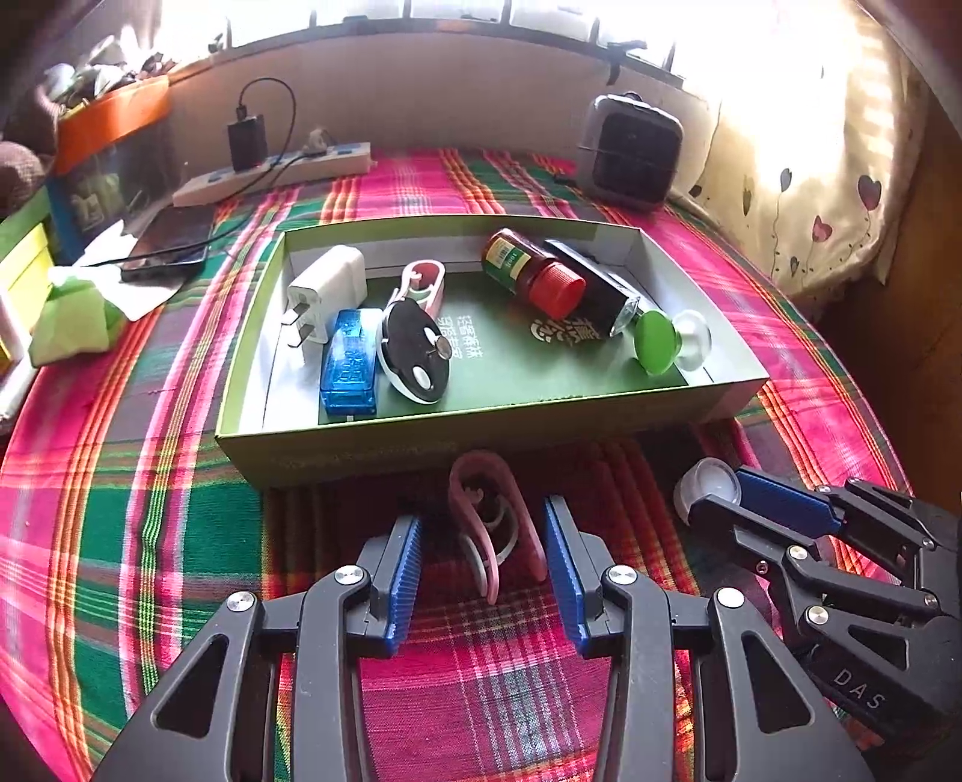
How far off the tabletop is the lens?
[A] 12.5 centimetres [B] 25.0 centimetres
[A] 12.5 centimetres
